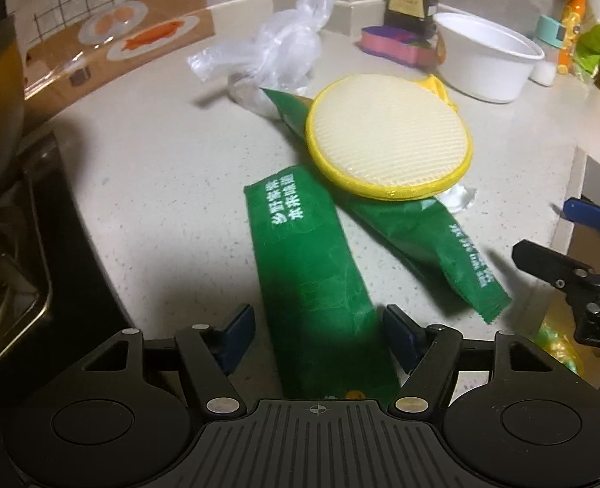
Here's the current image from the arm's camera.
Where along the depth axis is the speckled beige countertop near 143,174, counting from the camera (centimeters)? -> 24.6 centimetres
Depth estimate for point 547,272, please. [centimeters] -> 13.7 centimetres
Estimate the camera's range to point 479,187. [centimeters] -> 22.1 centimetres
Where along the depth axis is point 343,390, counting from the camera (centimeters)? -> 13.5 centimetres
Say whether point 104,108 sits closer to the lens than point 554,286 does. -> no
